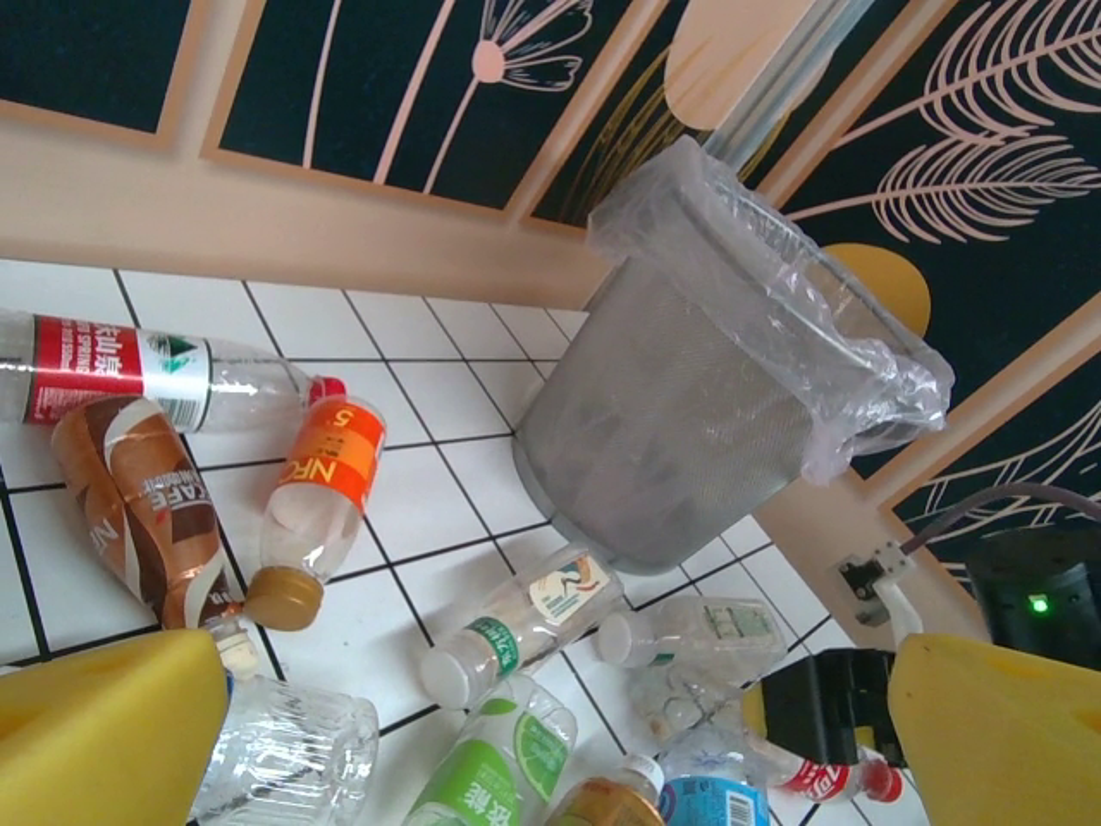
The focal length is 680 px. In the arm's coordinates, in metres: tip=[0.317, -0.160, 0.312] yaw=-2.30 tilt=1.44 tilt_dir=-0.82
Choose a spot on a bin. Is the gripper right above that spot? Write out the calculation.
Bin: at (688, 431)
Spot straight below the gripper: below the picture
Error right in the picture ≈ 0.209 m
Error up in the picture ≈ 0.358 m
Picture right, in the arm's axes = (cos(yaw), sin(yaw)) = (cos(-2.30), sin(-2.30)) = (-0.666, -0.746)
Picture up, in the arm's axes = (-sin(yaw), cos(yaw)) = (0.746, -0.666)
Move = error right × picture right + error up × picture up = 0.209 × (-0.666, -0.746) + 0.358 × (0.746, -0.666) = (0.128, -0.394) m
Goal = tip + move = (0.317, -0.160) + (0.128, -0.394) = (0.445, -0.554) m
Distance to move = √(0.128² + (-0.394)²) = 0.414 m
Lined up (within 0.02 m)? 0.414 ≥ 0.02, so no
